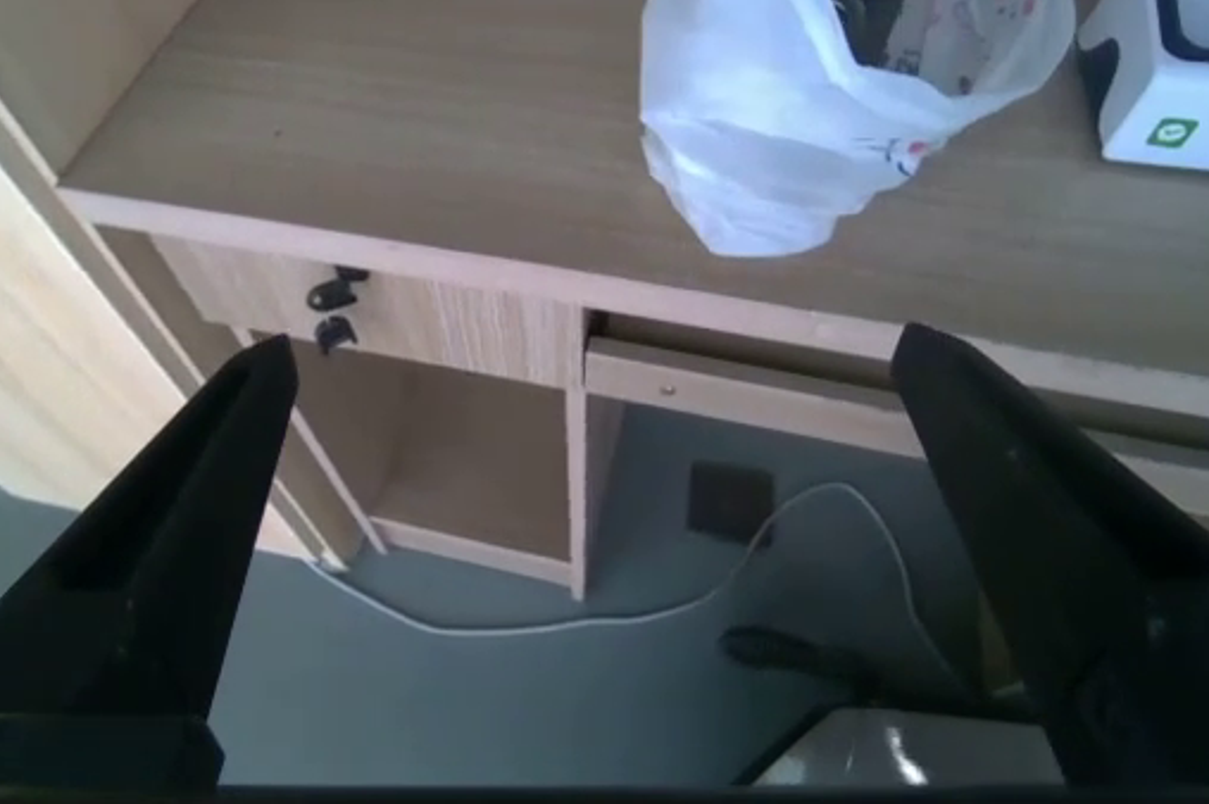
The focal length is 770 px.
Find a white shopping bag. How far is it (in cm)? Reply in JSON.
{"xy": [781, 112], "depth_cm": 33.2}
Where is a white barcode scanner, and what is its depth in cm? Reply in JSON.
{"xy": [1198, 67], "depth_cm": 38.8}
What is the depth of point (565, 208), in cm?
43.4
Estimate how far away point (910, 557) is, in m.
1.039
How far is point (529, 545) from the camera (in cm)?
96.6
